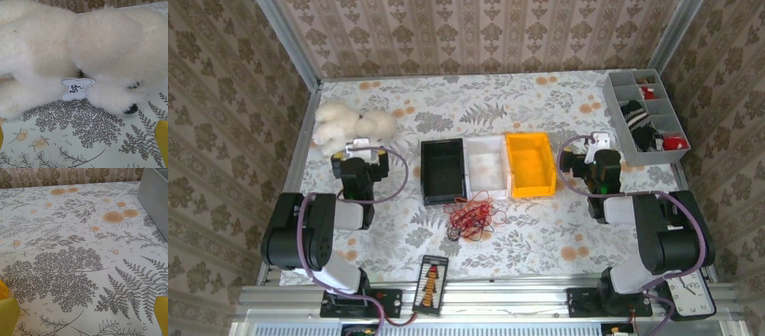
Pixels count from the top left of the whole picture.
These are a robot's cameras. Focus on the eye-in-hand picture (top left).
the fluffy white plush toy @ (66,49) distance along gripper axis (cm): 6.6
L/R of the fluffy white plush toy @ (66,49) w.r.t. gripper: left
gripper-frame up/down to the fluffy white plush toy @ (66,49) (cm; count down as positive): -3.0
